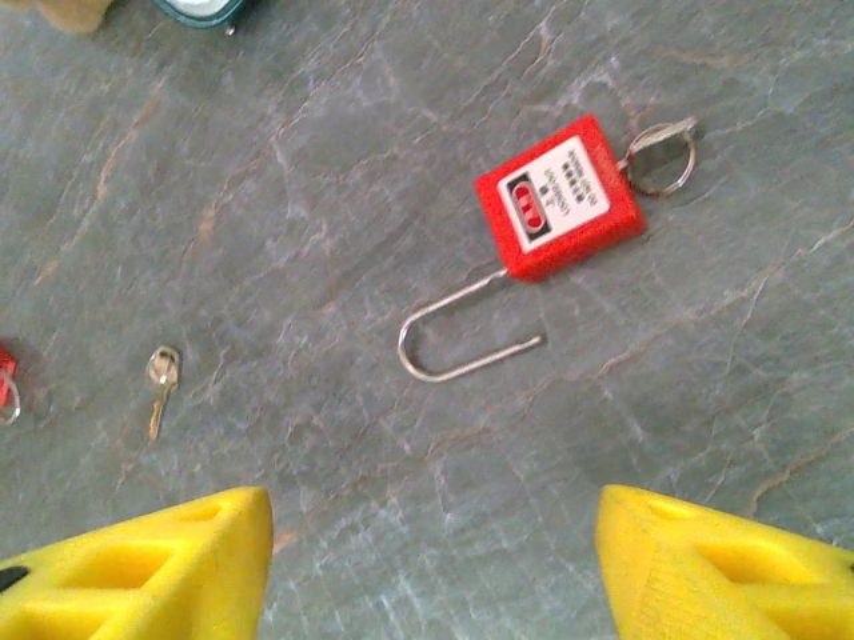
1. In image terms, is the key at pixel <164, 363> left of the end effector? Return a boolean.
true
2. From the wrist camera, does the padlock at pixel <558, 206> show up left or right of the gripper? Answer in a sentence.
In this image, the padlock at pixel <558, 206> sits on the gripper's right.
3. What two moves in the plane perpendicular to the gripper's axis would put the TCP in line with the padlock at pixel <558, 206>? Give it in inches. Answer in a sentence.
The sideways and vertical offset from the gripper's axis to the padlock at pixel <558, 206> is 1.6 inches to the right and 1.2 inches up.
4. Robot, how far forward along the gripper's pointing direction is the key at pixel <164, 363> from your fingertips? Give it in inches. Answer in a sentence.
The axial distance from the jaws to the key at pixel <164, 363> is 7.1 inches.
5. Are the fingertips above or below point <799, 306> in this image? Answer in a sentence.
The fingertips appear below point <799, 306> in the image.
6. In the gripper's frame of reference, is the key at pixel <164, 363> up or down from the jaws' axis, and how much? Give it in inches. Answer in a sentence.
For the arm to point straight at the key at pixel <164, 363>, its up/down shift in the gripper's frame is 3.1 inches down.
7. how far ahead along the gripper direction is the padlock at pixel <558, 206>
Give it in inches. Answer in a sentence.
Along where the gripper points, the separation between its tips and the padlock at pixel <558, 206> is 3.8 inches.
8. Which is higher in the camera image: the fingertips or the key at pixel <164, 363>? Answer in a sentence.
In the camera image, the key at pixel <164, 363> appears higher than the fingertips.
